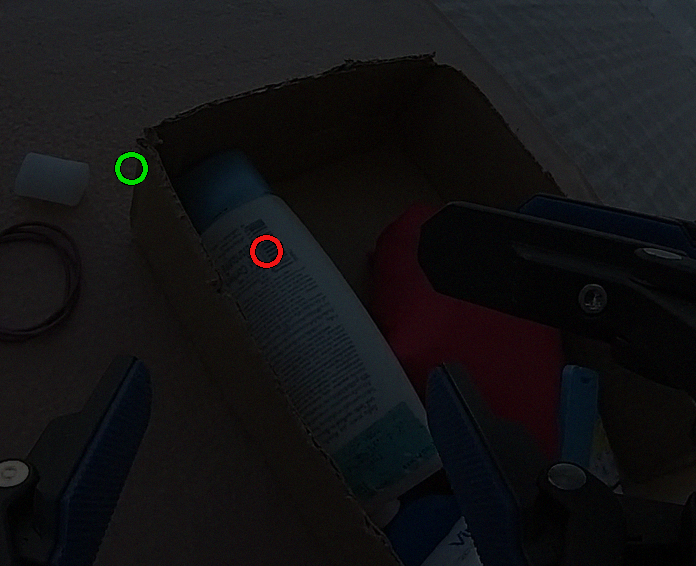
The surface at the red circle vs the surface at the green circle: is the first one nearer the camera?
Yes.
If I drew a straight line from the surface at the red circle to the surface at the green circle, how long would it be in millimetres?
95mm.
